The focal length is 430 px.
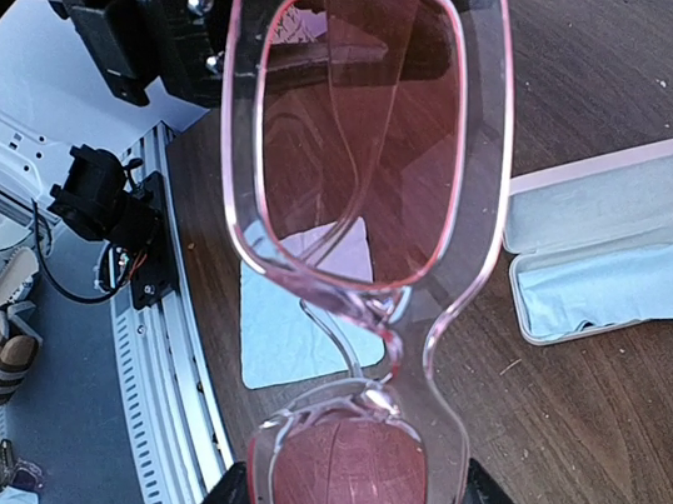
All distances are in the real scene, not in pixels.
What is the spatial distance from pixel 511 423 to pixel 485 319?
0.261 feet

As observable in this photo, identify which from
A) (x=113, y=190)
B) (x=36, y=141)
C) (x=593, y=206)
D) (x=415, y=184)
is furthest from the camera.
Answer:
(x=113, y=190)

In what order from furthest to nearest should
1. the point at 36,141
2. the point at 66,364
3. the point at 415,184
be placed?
1. the point at 66,364
2. the point at 36,141
3. the point at 415,184

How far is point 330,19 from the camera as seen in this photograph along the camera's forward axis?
63 mm

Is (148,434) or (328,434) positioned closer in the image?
(328,434)

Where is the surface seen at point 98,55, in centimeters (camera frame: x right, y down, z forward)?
(-7.2, -5.9, 10.4)

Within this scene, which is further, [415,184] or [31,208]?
[31,208]

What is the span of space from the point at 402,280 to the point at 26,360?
643mm

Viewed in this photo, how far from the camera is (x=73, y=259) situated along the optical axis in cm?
57.4

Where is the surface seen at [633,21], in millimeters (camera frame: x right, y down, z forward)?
(328, -258, 343)

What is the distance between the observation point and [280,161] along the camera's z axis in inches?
2.66

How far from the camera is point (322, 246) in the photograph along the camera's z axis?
0.07m

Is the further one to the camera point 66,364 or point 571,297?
point 66,364

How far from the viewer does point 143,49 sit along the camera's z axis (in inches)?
4.18

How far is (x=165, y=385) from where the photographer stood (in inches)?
15.70

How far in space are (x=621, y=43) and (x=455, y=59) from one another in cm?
43.8

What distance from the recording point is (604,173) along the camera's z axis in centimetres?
22.4

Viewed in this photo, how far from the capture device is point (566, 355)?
0.866ft

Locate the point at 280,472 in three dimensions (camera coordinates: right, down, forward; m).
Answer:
(-0.011, 0.043, 0.076)

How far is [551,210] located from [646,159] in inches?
2.96

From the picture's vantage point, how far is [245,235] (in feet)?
0.22

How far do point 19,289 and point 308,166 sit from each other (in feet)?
2.30
